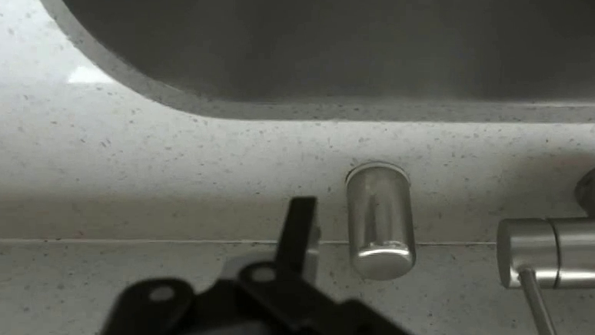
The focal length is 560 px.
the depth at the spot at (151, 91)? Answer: 361 mm.
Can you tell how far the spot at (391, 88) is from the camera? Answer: 379 mm.
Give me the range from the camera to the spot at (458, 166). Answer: 377 mm.
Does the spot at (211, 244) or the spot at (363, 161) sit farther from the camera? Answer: The spot at (211, 244).
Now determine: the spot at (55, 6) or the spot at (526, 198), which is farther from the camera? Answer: The spot at (526, 198).
